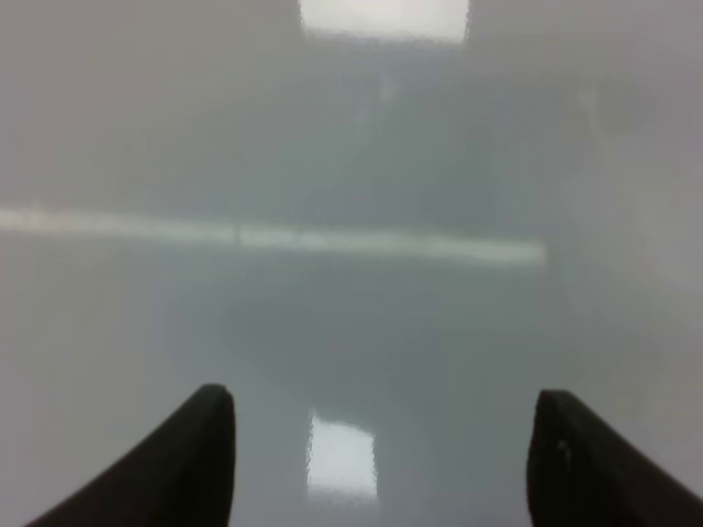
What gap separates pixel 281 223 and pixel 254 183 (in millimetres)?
22

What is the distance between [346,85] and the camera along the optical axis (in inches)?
11.68

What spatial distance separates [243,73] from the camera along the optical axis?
299 millimetres

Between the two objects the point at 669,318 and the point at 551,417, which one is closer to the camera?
the point at 551,417

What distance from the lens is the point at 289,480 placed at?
0.28m

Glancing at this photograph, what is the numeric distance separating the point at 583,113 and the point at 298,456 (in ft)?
0.63

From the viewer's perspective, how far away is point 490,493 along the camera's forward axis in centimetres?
27.2

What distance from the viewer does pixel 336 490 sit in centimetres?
27.4

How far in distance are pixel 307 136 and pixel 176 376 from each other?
11.8 cm

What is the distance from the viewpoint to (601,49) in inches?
11.62

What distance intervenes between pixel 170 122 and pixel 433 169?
11.8 cm

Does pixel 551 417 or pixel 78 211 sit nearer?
pixel 551 417

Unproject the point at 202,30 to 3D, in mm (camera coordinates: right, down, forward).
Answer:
(-70, -107, 302)

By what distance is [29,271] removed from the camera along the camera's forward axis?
29.1 cm

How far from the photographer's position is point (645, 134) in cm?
29.0

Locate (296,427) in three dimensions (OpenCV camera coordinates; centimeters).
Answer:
(-2.6, 6.7, 27.8)

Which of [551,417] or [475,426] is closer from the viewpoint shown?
[551,417]

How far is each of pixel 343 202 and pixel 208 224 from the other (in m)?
0.06

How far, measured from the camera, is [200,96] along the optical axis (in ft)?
0.98

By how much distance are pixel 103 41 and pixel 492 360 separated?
0.22 meters

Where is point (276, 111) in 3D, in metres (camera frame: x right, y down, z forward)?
(-0.036, -0.069, 0.296)
